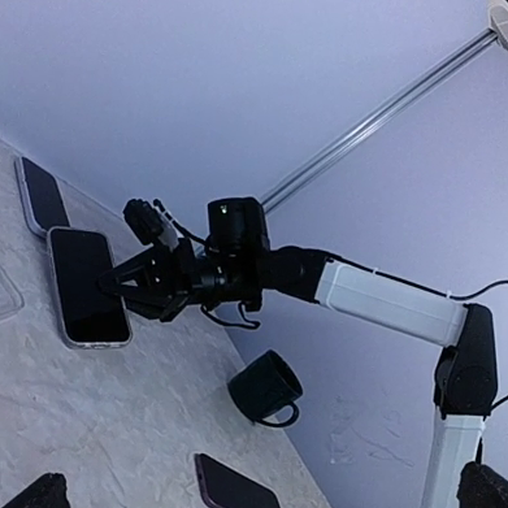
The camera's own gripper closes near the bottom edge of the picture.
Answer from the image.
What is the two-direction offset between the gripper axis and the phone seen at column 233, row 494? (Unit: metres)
The gripper should go 0.028 m left and 0.338 m down.
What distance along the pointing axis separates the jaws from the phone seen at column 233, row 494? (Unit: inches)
I'd say 9.9 in.
